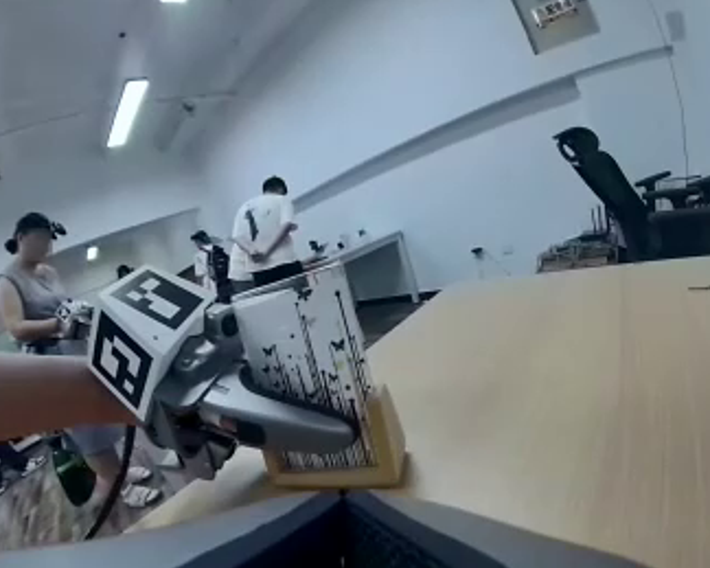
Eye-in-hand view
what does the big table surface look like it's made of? it looks like light-coloured wood, or a wood-look laminate.
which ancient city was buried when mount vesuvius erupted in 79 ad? pompeii was buried by the eruption, along with nearby towns like herculaneum.
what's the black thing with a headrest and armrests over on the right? it's an office chair.
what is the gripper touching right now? a white panel with a butterfly pattern
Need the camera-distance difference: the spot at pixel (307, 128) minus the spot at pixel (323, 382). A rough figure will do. Approximately 305 centimeters
